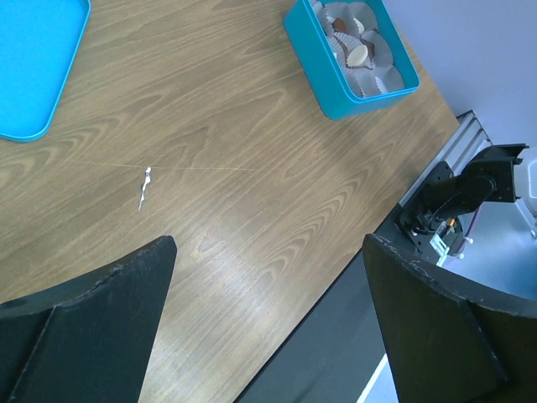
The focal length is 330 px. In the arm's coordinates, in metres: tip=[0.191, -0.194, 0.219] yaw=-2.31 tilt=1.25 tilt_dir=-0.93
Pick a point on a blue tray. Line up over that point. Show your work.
Blue tray: at (42, 31)
Where the gripper would land: (170, 281)
Offset right in the image ≈ -0.148 m
Offset up in the image ≈ 0.236 m
Image right, in the arm's axes = (cos(yaw), sin(yaw)) = (cos(-2.31), sin(-2.31)) = (-0.674, -0.739)
Image up, in the arm's axes = (-sin(yaw), cos(yaw)) = (0.739, -0.674)
Move = offset right × image right + offset up × image up = -0.148 × (-0.674, -0.739) + 0.236 × (0.739, -0.674) = (0.274, -0.050) m
New position = tip + move = (0.191, -0.194) + (0.274, -0.050) = (0.465, -0.244) m
Length of the move = √(0.274² + (-0.050)²) = 0.279 m
Lined up before moving (within 0.02 m)? 0.279 ≥ 0.02, so no
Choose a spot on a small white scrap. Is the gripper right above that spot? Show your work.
Small white scrap: at (148, 171)
Where the gripper would land: (170, 281)
Offset right in the image ≈ -0.032 m
Offset up in the image ≈ 0.110 m
Image right, in the arm's axes = (cos(yaw), sin(yaw)) = (cos(-2.31), sin(-2.31)) = (-0.674, -0.739)
Image up, in the arm's axes = (-sin(yaw), cos(yaw)) = (0.739, -0.674)
Move = offset right × image right + offset up × image up = -0.032 × (-0.674, -0.739) + 0.110 × (0.739, -0.674) = (0.103, -0.050) m
New position = tip + move = (0.191, -0.194) + (0.103, -0.050) = (0.294, -0.244) m
Length of the move = √(0.103² + (-0.050)²) = 0.114 m
Lined up (within 0.02 m)? 0.114 ≥ 0.02, so no
